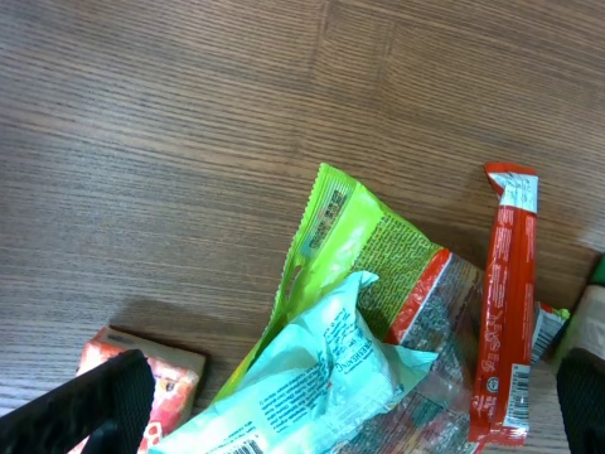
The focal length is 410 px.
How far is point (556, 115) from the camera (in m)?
0.249
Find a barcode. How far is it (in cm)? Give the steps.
Location: (521, 371)
Edges: (515, 426), (518, 364)
Span in the image = √((518 - 515)² + (426 - 364)²) = 62 px
Actual span ≈ 3.1 cm
Depth = focal length × actual span / span in the image = 410 × 3.1 / 62 = 20.5 cm
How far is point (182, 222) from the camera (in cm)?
20.8
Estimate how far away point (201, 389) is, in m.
0.217
